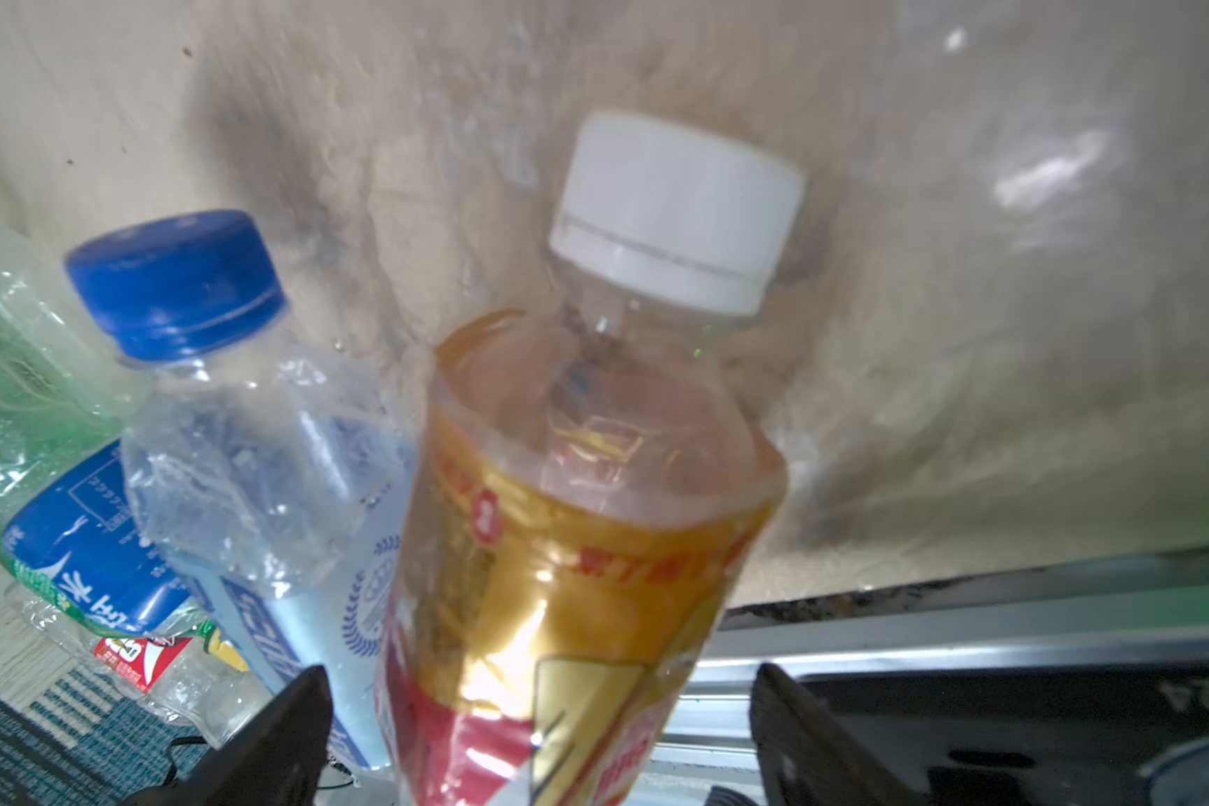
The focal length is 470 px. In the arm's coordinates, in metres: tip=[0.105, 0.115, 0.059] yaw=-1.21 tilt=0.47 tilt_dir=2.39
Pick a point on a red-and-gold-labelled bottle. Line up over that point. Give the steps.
Red-and-gold-labelled bottle: at (576, 525)
Where the gripper would land: (536, 686)
Error right in the picture ≈ 0.007 m
Error up in the picture ≈ 0.052 m
Picture right, in the arm's axes = (cos(yaw), sin(yaw)) = (cos(-1.21), sin(-1.21)) = (0.353, -0.936)
Picture up, in the arm's axes = (-sin(yaw), cos(yaw)) = (0.936, 0.353)
Move = error right × picture right + error up × picture up = 0.007 × (0.353, -0.936) + 0.052 × (0.936, 0.353) = (0.051, 0.012) m
Target = tip + move = (0.105, 0.115) + (0.051, 0.012) = (0.156, 0.127) m
Distance to move = √(0.051² + 0.012²) = 0.052 m
Lined up before moving (within 0.02 m)? 0.052 ≥ 0.02, so no
